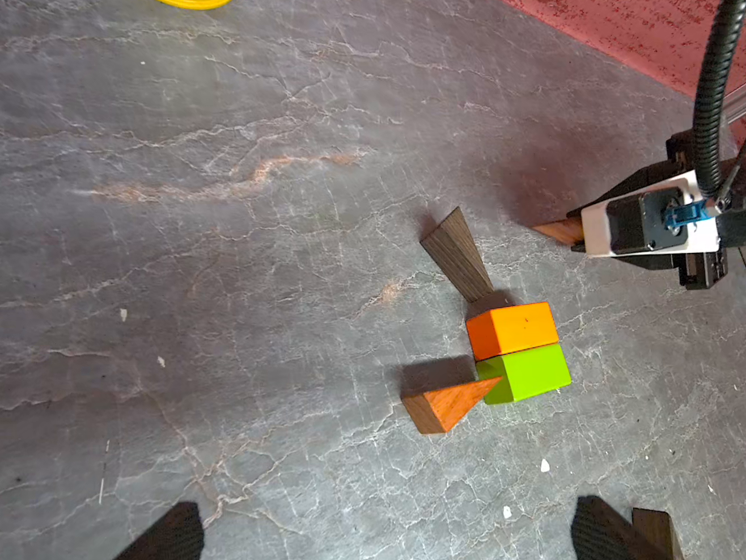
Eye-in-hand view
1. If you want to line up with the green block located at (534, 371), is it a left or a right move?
Confirmed: right.
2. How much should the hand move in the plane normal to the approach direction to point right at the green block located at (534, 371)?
The alignment correction needed for the green block located at (534, 371) in the gripper frame is 10.3 centimeters to the right and 7.4 centimeters down.
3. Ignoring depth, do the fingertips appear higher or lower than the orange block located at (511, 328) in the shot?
The fingertips are lower in the shot.
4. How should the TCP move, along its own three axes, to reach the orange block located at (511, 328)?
It's 8.7 centimeters to the right, 5.0 centimeters down and 17.1 centimeters forward.
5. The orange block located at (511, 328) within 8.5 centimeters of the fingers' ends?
No
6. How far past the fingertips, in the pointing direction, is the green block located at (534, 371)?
15.7 centimeters along the approach axis.
